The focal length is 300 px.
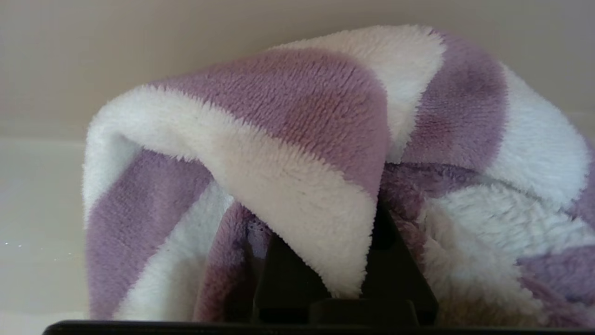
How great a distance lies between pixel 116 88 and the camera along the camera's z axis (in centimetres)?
18.0

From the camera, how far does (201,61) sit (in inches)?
6.51

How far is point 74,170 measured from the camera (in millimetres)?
218

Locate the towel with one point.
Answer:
(297, 154)

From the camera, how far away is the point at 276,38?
0.509ft
